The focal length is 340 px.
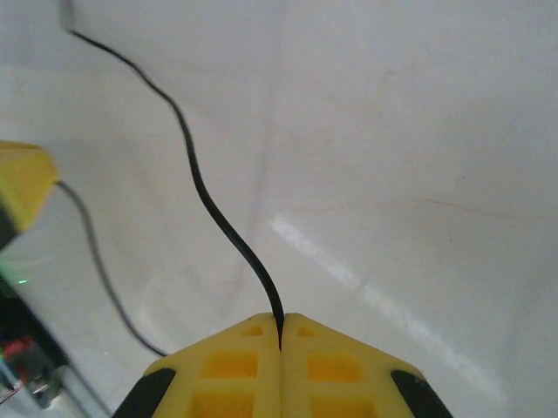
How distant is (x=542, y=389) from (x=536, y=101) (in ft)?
0.30

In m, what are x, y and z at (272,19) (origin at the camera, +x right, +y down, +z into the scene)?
(-0.002, -0.075, 0.134)

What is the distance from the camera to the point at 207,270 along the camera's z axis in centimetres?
17.8

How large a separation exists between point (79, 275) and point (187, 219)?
12.2 centimetres

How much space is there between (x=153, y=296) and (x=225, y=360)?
0.486 feet

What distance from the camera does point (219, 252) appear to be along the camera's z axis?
171mm

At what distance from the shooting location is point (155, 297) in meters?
0.20

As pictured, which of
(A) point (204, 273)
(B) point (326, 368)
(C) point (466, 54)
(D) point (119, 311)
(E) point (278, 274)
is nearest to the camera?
(B) point (326, 368)

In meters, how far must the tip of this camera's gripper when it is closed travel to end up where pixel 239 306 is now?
0.08

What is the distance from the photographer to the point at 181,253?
0.18 m

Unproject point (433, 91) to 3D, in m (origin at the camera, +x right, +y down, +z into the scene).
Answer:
(0.051, -0.038, 0.111)

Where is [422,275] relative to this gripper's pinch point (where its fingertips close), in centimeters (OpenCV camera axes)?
(5.1, -0.9, 3.0)

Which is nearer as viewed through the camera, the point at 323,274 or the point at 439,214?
the point at 439,214

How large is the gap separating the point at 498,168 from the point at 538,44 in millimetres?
36

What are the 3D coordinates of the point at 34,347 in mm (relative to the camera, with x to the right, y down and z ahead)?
(-210, 120, 293)

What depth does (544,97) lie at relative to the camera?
98 mm

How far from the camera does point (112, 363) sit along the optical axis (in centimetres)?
24.3

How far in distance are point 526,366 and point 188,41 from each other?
0.603ft

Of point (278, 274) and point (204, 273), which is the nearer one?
point (278, 274)

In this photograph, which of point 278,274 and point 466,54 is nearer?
point 466,54

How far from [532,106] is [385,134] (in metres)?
0.04

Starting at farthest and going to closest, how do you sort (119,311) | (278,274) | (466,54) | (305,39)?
(119,311) → (278,274) → (305,39) → (466,54)

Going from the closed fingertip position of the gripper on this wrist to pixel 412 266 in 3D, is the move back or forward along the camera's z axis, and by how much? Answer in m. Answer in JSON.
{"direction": "forward", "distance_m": 0.031}

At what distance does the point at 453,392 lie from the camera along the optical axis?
4.96 inches

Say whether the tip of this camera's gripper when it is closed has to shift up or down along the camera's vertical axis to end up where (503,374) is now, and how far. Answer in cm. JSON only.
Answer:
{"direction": "down", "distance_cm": 2.3}

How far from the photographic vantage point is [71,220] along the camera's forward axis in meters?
0.23

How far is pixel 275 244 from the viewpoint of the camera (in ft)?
0.50
